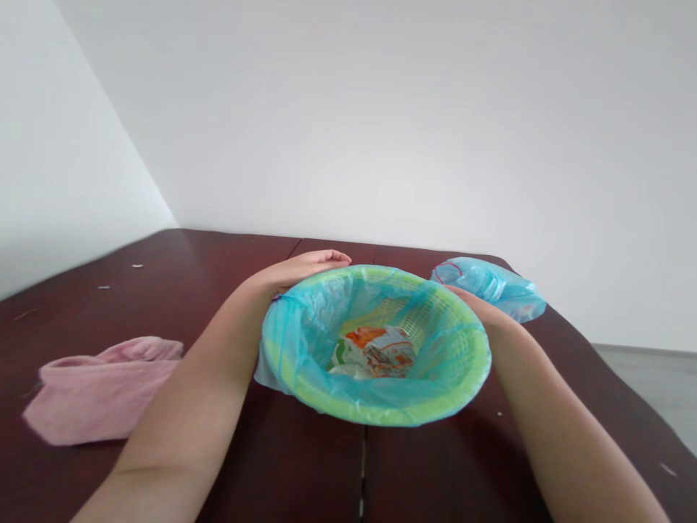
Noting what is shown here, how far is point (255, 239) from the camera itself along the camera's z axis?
0.890 meters

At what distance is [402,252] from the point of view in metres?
0.812

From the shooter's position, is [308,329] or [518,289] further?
[518,289]

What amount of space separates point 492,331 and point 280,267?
13.33 inches

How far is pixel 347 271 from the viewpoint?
1.233 feet

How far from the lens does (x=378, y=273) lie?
1.230ft

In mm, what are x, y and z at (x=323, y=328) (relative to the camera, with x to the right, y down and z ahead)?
(-35, 126, 323)

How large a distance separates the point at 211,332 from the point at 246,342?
4.8 centimetres

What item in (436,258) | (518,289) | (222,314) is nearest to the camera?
(222,314)

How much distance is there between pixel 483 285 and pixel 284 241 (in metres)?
0.703

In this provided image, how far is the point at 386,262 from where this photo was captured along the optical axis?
77.8 cm

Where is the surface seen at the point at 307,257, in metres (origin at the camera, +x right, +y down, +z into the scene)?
(-0.068, -0.008, 0.384)

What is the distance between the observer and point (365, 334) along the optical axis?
1.109 feet

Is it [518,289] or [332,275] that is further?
[518,289]

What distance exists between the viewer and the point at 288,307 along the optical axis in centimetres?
28.5

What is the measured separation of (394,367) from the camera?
33.1cm

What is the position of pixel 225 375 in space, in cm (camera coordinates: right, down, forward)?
(-14.7, 18.1, 28.7)

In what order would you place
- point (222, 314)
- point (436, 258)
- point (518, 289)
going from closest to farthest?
point (222, 314), point (518, 289), point (436, 258)

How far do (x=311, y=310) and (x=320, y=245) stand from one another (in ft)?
1.890

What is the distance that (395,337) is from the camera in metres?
0.343

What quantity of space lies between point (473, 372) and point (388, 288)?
19.0cm

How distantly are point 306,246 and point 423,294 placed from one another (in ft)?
1.989

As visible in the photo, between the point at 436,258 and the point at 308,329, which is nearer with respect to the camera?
the point at 308,329
